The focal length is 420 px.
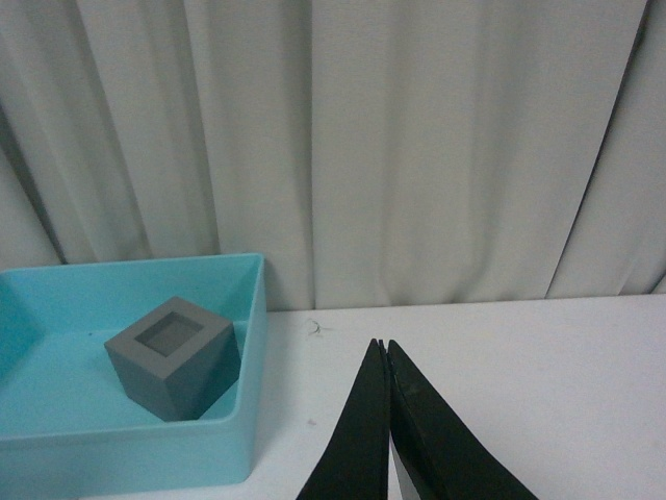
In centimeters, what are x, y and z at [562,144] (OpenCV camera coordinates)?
(23.9, -11.6, 43.0)

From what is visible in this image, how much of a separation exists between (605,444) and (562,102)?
336 millimetres

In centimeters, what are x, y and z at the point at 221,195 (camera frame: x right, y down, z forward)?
(-12.4, -6.6, 45.7)

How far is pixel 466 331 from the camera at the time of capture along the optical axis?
53.1 cm

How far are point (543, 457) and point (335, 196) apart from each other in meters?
0.331

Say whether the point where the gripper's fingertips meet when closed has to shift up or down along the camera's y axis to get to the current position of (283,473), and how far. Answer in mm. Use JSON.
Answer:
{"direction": "down", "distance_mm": 179}

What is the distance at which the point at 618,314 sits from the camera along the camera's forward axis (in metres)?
0.549

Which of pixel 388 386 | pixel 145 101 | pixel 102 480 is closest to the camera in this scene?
pixel 388 386

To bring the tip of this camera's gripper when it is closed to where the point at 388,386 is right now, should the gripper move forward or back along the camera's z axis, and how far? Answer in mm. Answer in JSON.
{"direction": "back", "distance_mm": 20}

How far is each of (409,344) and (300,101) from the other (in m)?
0.309

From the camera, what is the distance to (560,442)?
1.315ft

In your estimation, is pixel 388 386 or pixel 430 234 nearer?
pixel 388 386

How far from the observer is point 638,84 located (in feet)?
1.310

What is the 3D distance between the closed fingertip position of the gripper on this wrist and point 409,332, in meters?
0.446

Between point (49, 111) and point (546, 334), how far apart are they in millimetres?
607

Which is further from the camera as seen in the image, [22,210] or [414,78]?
[22,210]

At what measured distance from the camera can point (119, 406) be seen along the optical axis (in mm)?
443

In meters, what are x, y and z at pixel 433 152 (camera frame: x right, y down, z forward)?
(0.107, -0.110, 0.444)

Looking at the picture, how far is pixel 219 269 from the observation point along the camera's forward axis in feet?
1.665

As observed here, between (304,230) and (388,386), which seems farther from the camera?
(304,230)

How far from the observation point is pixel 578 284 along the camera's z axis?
0.561 meters

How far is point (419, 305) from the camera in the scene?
57.4 centimetres

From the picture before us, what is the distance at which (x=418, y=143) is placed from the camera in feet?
1.430

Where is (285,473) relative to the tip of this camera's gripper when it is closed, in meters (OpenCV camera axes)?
(-0.052, 0.179, 0.280)

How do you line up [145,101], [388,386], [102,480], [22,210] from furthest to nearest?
[22,210] → [145,101] → [102,480] → [388,386]

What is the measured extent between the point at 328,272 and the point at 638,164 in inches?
14.50

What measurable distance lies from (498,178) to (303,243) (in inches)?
9.41
